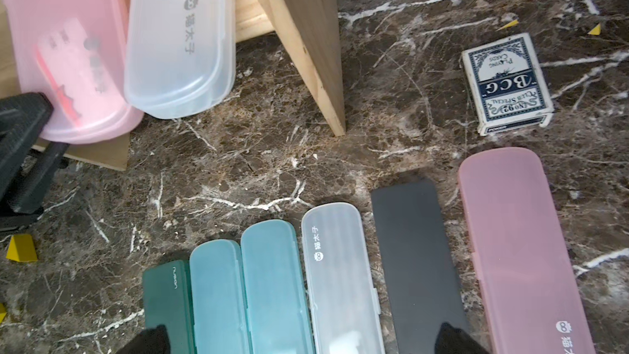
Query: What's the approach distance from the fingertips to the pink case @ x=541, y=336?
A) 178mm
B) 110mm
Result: B)
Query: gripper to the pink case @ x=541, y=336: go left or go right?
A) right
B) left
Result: A)
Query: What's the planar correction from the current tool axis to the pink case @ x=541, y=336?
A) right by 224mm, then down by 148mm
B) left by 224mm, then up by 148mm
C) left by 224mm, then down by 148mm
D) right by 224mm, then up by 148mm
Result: A)
